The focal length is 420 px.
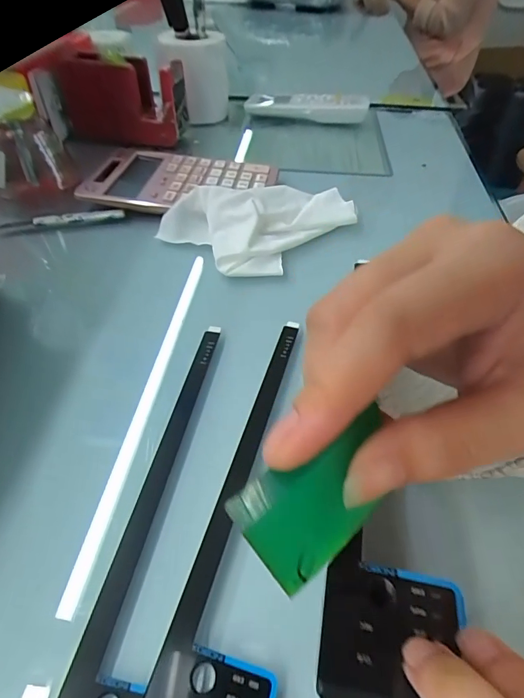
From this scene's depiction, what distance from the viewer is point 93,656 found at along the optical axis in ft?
0.529

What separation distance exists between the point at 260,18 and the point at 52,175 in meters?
1.399

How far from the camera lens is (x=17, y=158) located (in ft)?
1.237

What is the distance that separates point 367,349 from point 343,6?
163.3cm

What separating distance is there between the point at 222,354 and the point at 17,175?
280mm

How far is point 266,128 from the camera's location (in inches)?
22.11

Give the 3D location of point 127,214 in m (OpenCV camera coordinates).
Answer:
(-0.122, -0.122, 0.382)

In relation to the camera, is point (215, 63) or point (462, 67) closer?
point (215, 63)

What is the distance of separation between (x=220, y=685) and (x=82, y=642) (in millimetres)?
56

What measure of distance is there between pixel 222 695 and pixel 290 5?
170.9 centimetres

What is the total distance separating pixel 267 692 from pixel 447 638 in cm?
6.8

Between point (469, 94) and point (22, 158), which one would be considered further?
point (469, 94)

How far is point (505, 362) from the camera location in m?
0.125

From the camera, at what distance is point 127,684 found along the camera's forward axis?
0.508ft

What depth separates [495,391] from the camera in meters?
0.124

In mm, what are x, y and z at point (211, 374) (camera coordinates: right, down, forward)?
(-31, 16, 260)

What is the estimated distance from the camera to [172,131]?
0.485 metres

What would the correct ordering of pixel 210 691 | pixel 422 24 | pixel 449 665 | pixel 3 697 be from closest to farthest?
pixel 449 665 → pixel 210 691 → pixel 3 697 → pixel 422 24

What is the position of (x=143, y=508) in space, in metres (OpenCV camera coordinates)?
(-0.057, 0.077, 0.203)

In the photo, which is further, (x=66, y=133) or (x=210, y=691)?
(x=66, y=133)

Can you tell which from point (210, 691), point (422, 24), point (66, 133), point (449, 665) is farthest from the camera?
point (422, 24)

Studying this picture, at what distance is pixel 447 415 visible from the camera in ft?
0.386

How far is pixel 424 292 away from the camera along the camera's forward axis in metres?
0.111
